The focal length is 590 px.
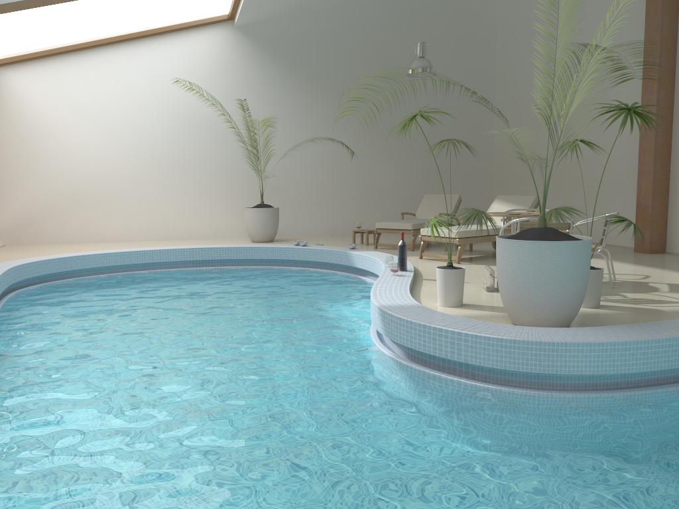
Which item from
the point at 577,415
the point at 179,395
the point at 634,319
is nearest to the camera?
the point at 577,415

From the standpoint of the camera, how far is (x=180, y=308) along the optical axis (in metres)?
6.30

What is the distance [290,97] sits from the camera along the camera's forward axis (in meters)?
11.9

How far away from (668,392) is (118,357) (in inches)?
151

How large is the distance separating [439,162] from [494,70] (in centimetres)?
240

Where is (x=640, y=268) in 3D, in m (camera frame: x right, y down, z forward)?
(3.63, 0.17, 7.10)

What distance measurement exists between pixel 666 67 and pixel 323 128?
6.26 m

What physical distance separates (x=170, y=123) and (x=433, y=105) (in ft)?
18.1

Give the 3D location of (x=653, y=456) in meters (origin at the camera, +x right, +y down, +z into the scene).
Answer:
(1.48, 0.96, 2.77)

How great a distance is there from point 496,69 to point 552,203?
3.62 metres

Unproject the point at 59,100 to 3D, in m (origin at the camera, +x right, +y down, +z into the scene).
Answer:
(-5.14, -2.83, 10.80)

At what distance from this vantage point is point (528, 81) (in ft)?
38.7

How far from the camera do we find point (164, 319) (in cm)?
577

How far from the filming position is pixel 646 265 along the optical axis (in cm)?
738

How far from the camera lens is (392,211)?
1272cm

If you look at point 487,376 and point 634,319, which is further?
point 634,319

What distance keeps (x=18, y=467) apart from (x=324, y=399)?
163 cm

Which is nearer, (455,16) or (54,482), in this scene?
(54,482)

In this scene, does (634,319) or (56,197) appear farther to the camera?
(56,197)

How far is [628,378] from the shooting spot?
3.72m

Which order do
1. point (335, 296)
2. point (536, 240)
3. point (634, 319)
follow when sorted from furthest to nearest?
1. point (335, 296)
2. point (634, 319)
3. point (536, 240)

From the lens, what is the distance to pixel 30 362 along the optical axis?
438 centimetres

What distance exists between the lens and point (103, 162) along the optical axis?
11109 mm
